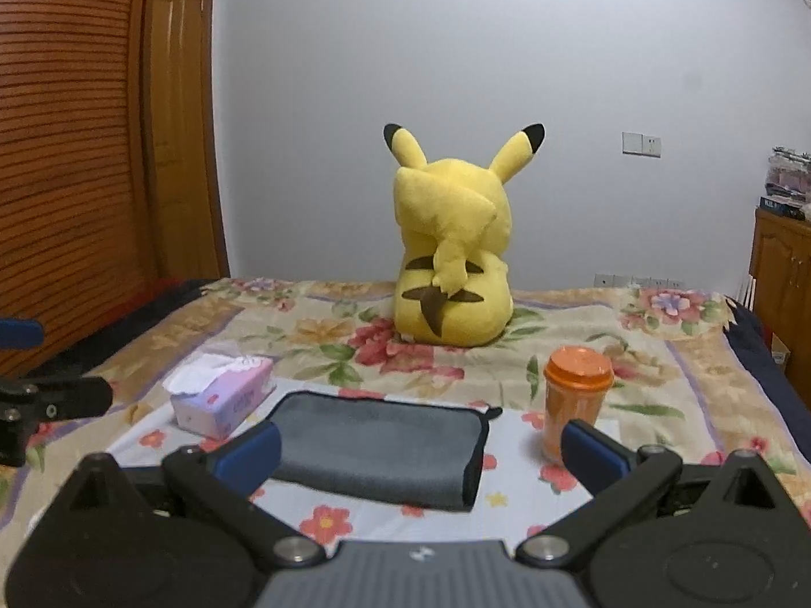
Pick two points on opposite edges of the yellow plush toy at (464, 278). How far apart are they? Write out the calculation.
Actual size ~ 36.1 cm
Edges: (464, 162), (464, 347)
Apparent size = 347 - 162 = 185 px
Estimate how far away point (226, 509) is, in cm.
6.4
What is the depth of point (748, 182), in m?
1.38
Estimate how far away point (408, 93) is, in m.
1.59
